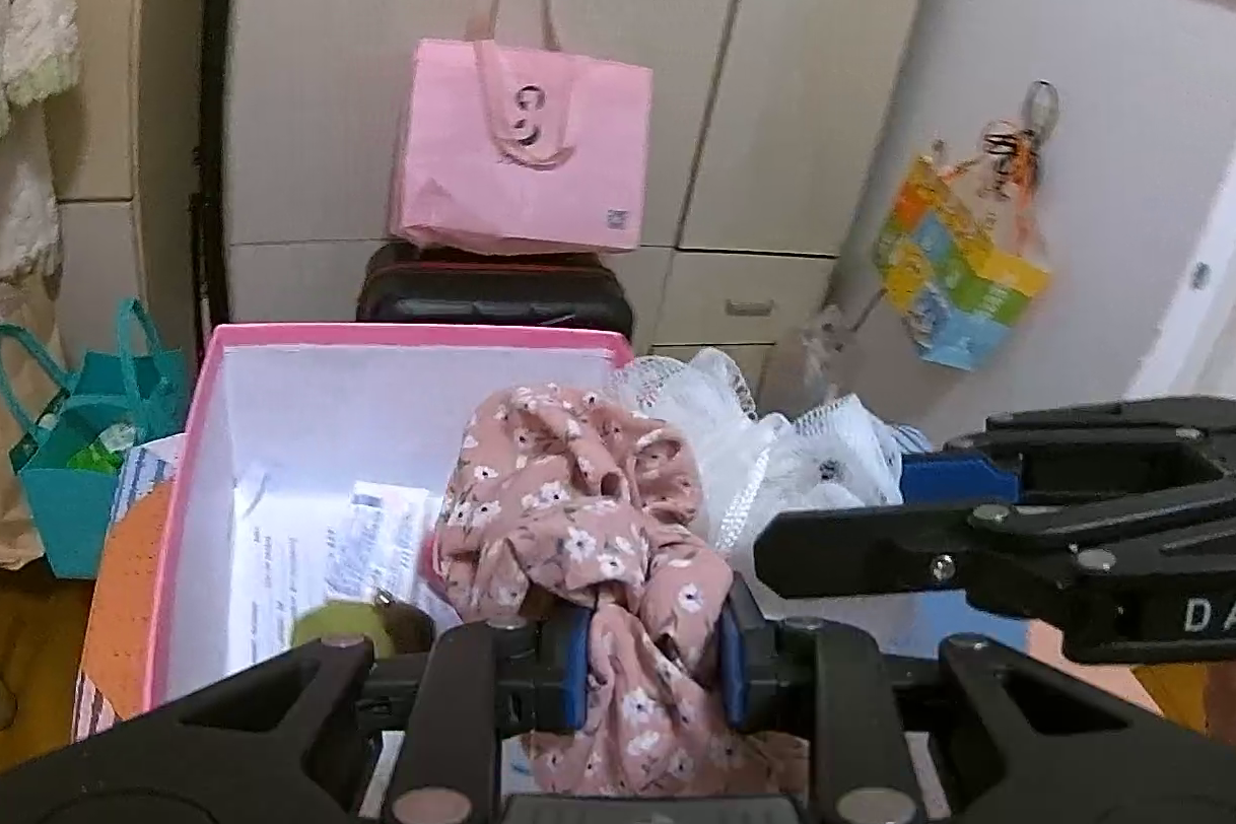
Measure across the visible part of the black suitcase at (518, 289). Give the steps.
Physical span ≈ 34.0 cm
Opposite edges: (365, 279), (625, 297)
Span in the image = √((625 - 365)² + (297 - 279)²) = 261 px
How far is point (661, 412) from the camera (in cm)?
17.1
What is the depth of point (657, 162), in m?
1.11
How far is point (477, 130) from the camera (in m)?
0.88
